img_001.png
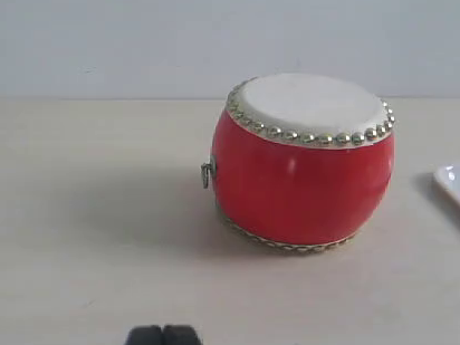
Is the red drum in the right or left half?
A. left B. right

B

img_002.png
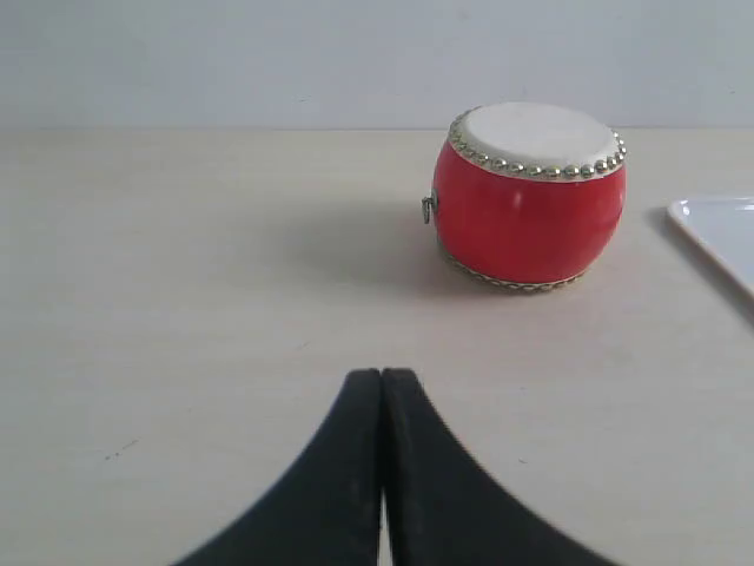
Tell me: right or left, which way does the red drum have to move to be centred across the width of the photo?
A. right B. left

B

